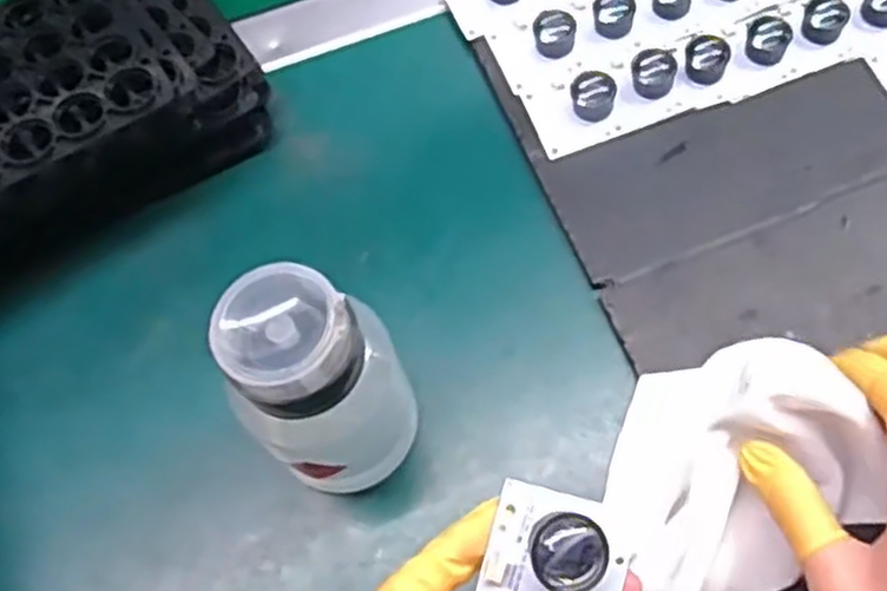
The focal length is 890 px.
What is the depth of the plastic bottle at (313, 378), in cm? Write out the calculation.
Opposite edges: (265, 266), (362, 492)
Actual span: about 9.3 cm
Span in the image = sqrt((362 - 265)^2 + (492 - 266)^2) = 246 px
Distance = focal length * actual span / span in the image = 890 * 9.3 / 246 = 33.6 cm
